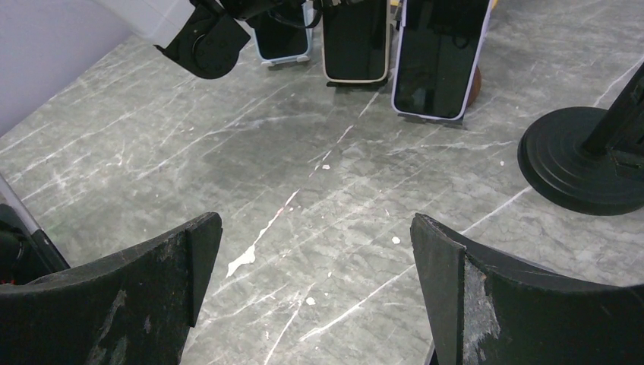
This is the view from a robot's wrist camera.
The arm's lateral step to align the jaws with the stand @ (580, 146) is 23.5 cm to the right.
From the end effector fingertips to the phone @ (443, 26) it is 24.7 cm.
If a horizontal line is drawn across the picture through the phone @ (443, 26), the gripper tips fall below it.
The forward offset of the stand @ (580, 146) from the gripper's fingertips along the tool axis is 13.4 cm.
